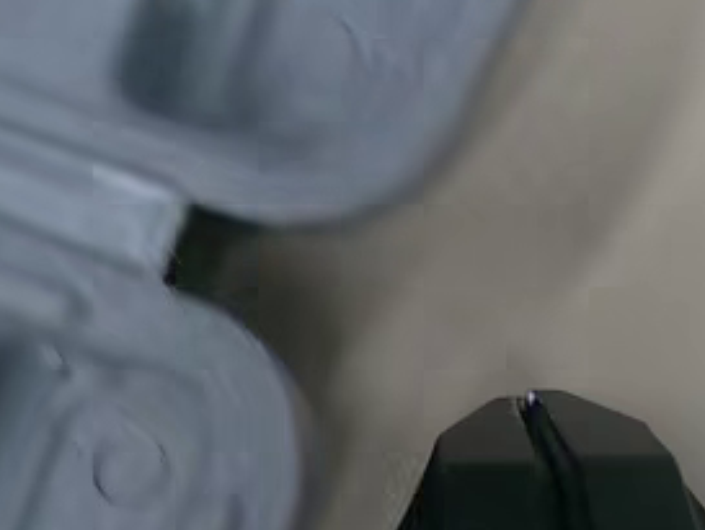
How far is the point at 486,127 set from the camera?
0.108 metres

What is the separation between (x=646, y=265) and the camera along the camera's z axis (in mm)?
102

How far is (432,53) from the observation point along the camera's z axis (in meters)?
0.110

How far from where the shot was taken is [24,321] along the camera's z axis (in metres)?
0.098

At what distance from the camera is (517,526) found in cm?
6.8

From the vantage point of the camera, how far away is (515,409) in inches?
3.66

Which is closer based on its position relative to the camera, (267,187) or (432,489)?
(432,489)

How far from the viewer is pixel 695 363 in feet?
0.327

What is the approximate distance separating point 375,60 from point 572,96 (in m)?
0.021

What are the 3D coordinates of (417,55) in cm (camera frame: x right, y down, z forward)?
(0.7, -2.2, 11.0)

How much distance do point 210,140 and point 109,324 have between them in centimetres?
2.0

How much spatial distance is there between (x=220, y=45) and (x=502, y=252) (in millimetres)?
38

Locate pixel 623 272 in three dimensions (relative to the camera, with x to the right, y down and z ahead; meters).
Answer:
(0.028, 0.001, 0.103)

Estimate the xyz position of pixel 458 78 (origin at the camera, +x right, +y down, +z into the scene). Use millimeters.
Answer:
(11, -20, 108)

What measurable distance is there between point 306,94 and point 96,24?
0.022m

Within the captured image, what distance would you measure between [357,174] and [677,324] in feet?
0.119

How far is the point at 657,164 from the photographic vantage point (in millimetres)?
104

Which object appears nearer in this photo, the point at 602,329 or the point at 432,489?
the point at 432,489

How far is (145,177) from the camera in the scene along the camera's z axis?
0.099 m

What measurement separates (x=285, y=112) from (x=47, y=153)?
2.5 cm
